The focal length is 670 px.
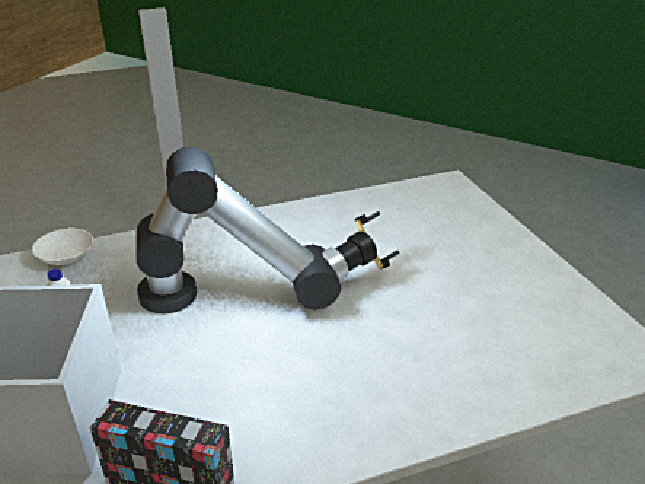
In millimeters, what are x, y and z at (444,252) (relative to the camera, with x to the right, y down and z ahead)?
(313, 29, 1729)

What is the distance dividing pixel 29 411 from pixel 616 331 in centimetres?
119.4

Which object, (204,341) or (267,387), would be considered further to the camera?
(204,341)

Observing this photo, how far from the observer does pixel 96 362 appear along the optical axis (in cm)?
119.9

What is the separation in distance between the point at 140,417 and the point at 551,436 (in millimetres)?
1706

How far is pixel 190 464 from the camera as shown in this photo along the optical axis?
1.02m

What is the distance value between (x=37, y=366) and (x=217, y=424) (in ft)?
1.65

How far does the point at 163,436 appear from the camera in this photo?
1028 mm

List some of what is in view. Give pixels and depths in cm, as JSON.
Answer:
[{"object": "box", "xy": [165, 455], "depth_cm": 103.0}, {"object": "bowl", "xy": [63, 247], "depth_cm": 173.7}]

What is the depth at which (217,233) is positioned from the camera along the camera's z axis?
1801 mm

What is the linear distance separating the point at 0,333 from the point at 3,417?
10.64 inches

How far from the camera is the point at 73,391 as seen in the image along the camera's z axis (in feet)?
3.51

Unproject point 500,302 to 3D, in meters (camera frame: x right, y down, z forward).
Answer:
(0.411, 0.141, 1.557)

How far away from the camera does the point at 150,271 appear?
1456 mm

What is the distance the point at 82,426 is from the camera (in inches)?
43.54

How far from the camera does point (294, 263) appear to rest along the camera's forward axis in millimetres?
1464
